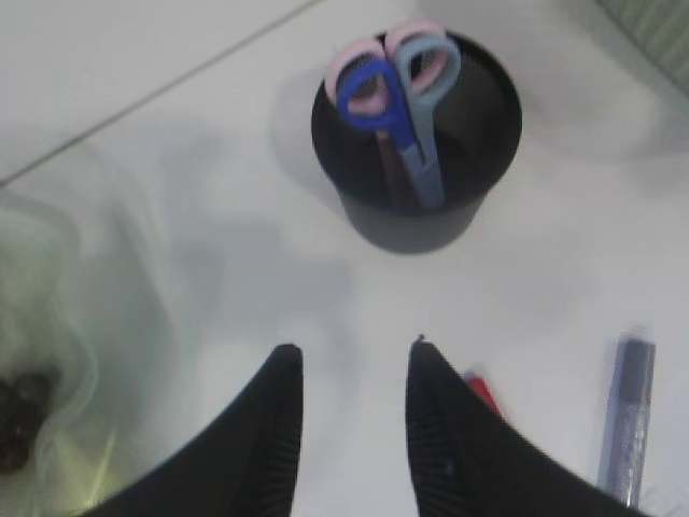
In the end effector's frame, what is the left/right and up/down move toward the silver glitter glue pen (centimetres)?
13.9 centimeters right, 10.2 centimeters down
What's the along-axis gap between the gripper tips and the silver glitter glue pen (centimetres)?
11.7 centimeters
